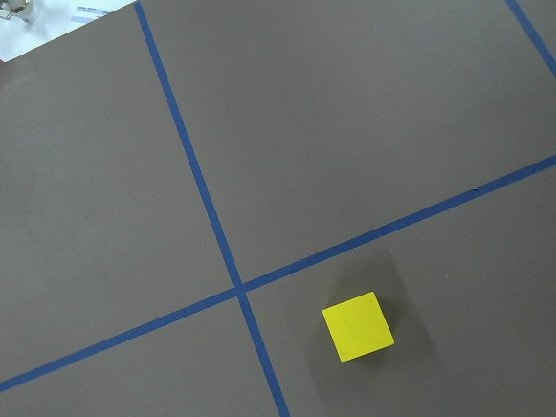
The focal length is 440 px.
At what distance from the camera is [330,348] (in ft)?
1.475

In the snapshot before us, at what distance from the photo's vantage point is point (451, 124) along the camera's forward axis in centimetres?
48.2

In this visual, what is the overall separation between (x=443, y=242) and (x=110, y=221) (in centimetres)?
37.0

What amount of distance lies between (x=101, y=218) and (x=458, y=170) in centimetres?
40.3

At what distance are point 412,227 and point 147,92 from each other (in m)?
0.352

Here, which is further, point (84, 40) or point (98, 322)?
point (84, 40)

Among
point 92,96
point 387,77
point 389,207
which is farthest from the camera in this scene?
point 92,96

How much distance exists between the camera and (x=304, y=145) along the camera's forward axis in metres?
0.501

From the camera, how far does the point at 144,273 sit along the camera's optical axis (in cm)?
49.5

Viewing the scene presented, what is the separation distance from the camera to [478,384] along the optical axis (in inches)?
16.68

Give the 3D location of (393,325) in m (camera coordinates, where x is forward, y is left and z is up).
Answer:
(0.446, -0.116, -0.117)

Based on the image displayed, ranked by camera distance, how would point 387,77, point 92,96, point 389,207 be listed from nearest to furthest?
point 389,207 → point 387,77 → point 92,96

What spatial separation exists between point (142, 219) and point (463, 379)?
1.234 ft

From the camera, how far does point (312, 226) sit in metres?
0.480

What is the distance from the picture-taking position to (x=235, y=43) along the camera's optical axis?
54.3 cm

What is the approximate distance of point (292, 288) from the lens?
468 millimetres

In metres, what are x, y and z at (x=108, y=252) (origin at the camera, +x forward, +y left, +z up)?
(0.507, 0.195, -0.050)

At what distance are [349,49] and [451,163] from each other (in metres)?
0.175

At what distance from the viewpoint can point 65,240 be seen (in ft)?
1.701

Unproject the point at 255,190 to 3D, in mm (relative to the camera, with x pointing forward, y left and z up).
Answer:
(498, 26, 20)

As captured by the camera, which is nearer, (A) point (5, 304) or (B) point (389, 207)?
(B) point (389, 207)

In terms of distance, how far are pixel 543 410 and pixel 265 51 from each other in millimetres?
473

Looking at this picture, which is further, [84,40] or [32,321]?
[84,40]
